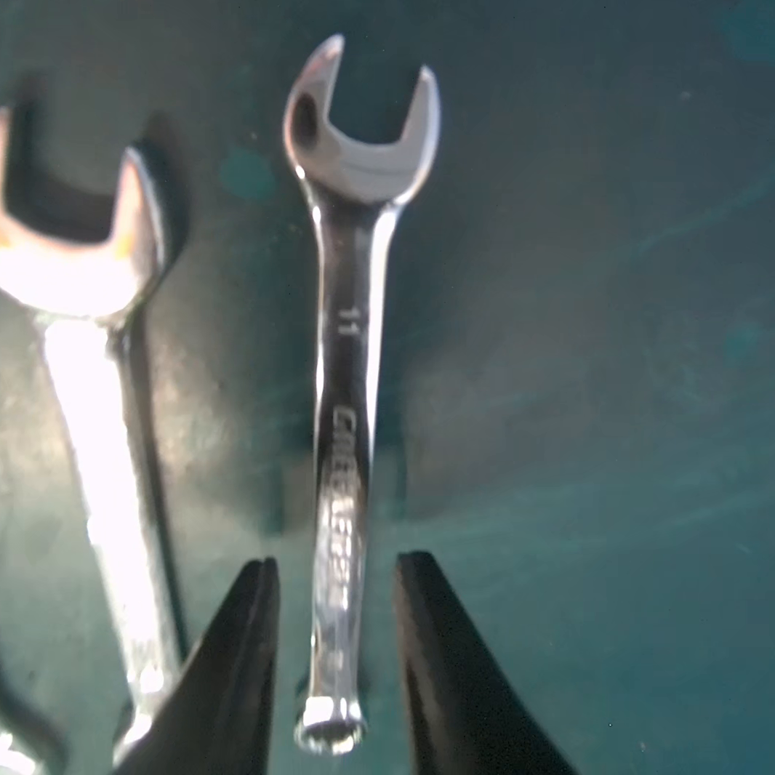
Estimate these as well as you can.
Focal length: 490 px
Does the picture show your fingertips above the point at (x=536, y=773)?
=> Yes.
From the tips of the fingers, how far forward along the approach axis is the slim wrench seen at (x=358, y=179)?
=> 1.5 centimeters.
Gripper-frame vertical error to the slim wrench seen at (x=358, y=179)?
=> 7.3 centimeters up.
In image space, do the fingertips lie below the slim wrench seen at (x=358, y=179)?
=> Yes.
